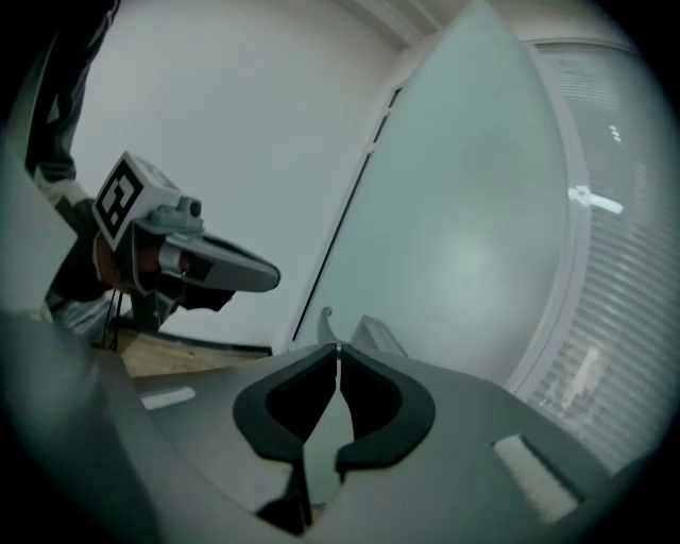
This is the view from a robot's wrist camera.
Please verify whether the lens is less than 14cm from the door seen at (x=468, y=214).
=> No
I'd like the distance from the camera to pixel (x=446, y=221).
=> Approx. 38.9cm
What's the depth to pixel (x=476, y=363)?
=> Approx. 25.8cm
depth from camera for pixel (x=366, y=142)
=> Approx. 79.3cm
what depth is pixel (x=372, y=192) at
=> Approx. 68.8cm
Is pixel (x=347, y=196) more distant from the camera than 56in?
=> No
